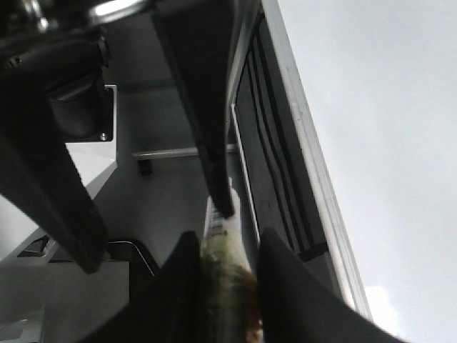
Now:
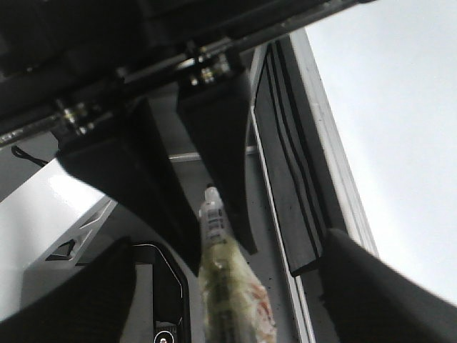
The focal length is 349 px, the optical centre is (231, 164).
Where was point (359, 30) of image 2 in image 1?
[338, 32]
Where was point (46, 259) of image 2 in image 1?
[18, 256]
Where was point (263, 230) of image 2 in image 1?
[242, 228]
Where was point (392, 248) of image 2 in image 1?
[365, 246]
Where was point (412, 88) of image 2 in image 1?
[387, 91]
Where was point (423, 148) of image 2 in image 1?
[397, 149]
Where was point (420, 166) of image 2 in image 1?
[393, 166]
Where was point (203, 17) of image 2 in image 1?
moved
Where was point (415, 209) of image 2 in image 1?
[388, 208]
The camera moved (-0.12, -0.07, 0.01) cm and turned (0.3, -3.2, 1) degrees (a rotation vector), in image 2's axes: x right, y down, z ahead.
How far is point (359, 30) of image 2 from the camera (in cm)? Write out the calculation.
Same point in image 1: (338, 32)
Lens distortion: small
Without the rotation = (338, 32) rotated by (-0.3, 3.2, -1) degrees = (357, 30)
Parallax in x = 357 - 359 = -2 px, too small to triangulate
Depth by eye ≈ 38.1 cm
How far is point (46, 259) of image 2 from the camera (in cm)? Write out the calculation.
Same point in image 1: (18, 256)
Lens distortion: small
Without the rotation = (18, 256) rotated by (-0.3, 3.2, -1) degrees = (45, 258)
Parallax in x = 45 - 46 = -1 px, too small to triangulate
Depth by eye ≈ 45.6 cm
